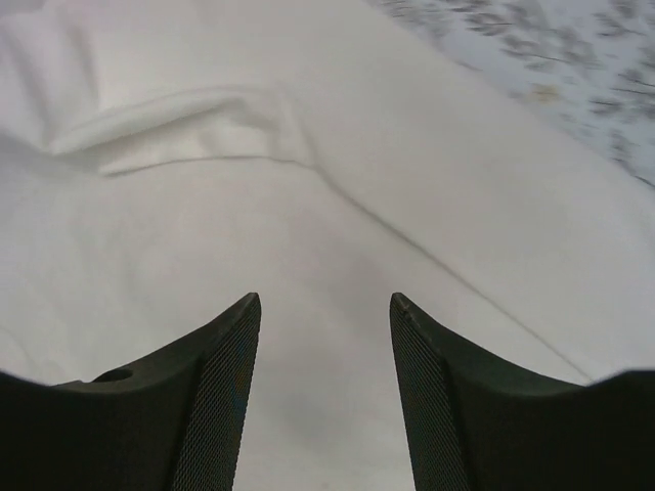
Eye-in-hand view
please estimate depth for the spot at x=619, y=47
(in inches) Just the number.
9.6
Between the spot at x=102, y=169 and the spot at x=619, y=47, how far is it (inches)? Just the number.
14.0
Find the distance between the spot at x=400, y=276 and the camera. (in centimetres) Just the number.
25.8
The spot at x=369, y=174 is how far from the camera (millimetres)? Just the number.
264
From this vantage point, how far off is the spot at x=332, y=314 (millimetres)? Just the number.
264
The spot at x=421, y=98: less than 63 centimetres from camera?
Yes
